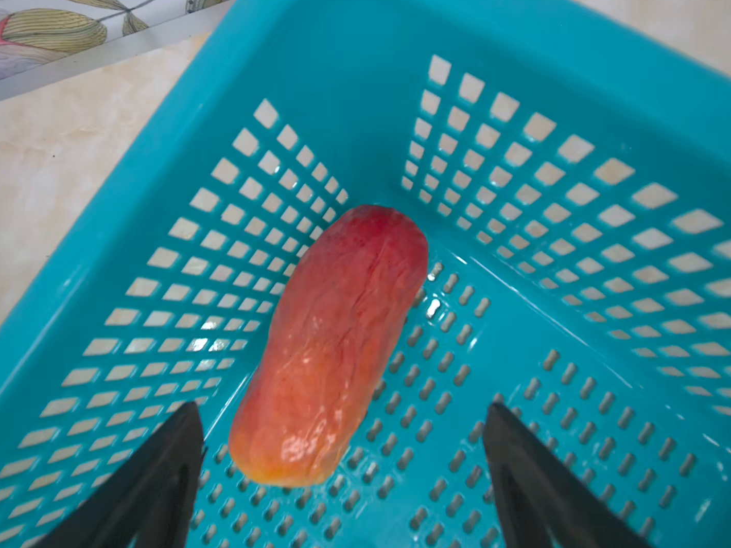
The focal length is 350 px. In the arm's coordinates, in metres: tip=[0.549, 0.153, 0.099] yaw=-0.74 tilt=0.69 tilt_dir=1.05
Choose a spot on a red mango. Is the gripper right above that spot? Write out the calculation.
Red mango: at (331, 347)
Going straight down, the gripper lands at: (367, 397)
Error right in the picture ≈ -0.013 m
Error up in the picture ≈ 0.017 m
Picture right, in the arm's axes = (cos(yaw), sin(yaw)) = (cos(-0.74), sin(-0.74)) = (0.738, -0.674)
Picture up, in the arm's axes = (-sin(yaw), cos(yaw)) = (0.674, 0.738)
Move = error right * picture right + error up * picture up = -0.013 * (0.738, -0.674) + 0.017 * (0.674, 0.738) = (0.002, 0.021) m
New position = tip + move = (0.549, 0.153) + (0.002, 0.021) = (0.551, 0.174) m
Length of the move = sqrt(0.002^2 + 0.021^2) = 0.021 m
Lined up (within 0.02 m)? 0.021 >= 0.02, so no
